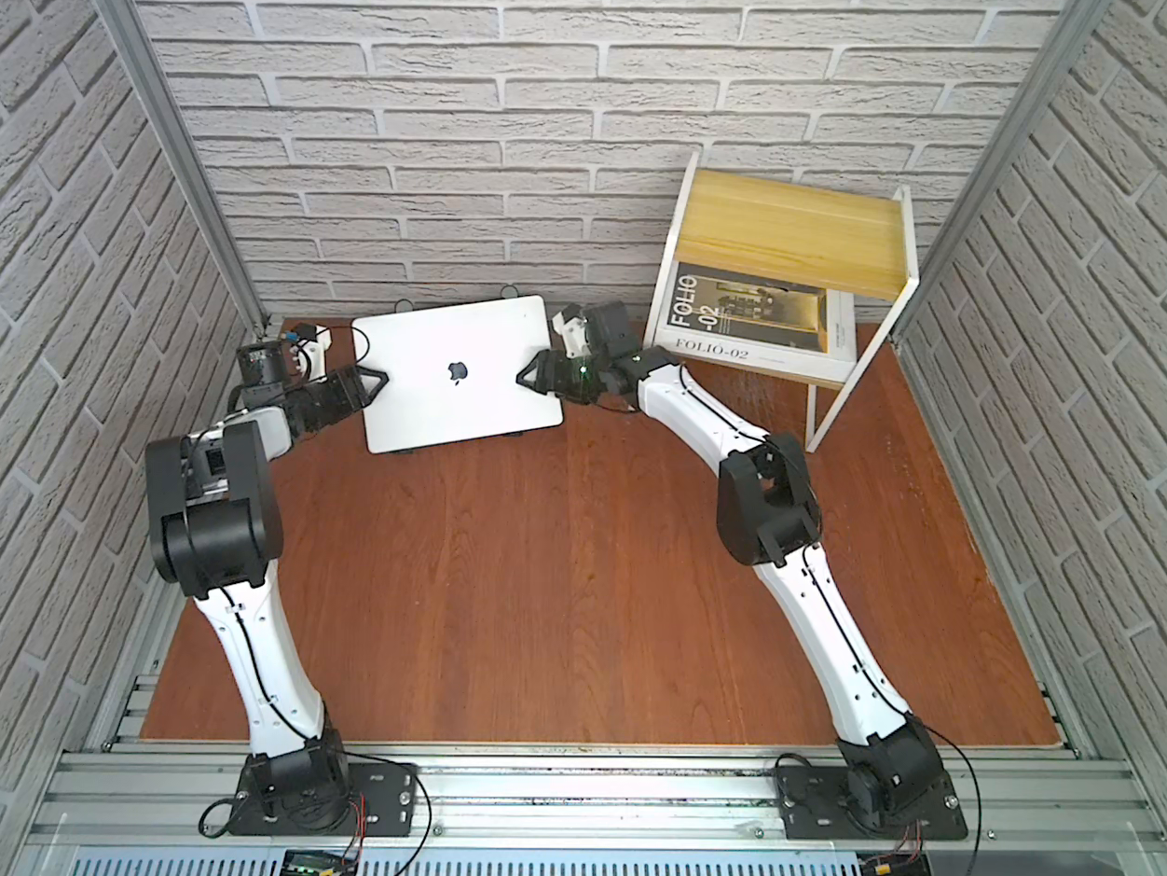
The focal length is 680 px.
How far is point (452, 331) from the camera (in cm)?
106.9
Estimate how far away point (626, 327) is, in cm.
91.6
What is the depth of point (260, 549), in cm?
57.3
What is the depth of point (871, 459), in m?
1.05
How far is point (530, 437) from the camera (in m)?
1.06
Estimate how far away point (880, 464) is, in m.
1.04
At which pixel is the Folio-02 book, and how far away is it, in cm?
(710, 313), 96.6 cm
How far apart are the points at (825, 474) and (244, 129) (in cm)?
100.5
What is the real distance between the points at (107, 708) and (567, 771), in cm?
58.8
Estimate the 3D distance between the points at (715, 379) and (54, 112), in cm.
97.0
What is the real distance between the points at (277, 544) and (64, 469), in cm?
35.7
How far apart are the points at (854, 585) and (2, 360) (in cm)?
103.9
